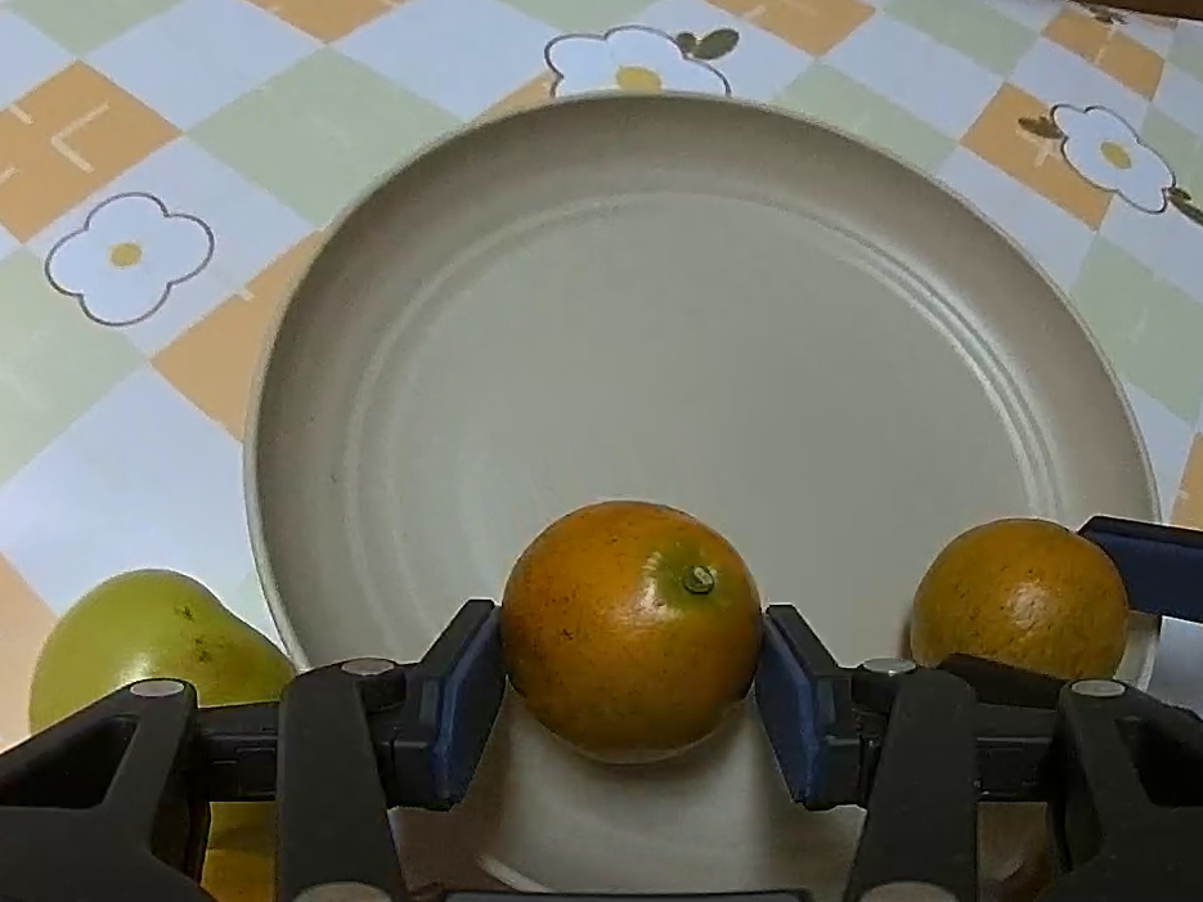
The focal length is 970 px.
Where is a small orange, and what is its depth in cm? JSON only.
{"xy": [628, 604], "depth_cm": 13.9}
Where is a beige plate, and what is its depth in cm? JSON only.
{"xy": [727, 313], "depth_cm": 23.1}
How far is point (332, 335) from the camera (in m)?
0.192
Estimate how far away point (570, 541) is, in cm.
14.8
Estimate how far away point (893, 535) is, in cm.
20.9
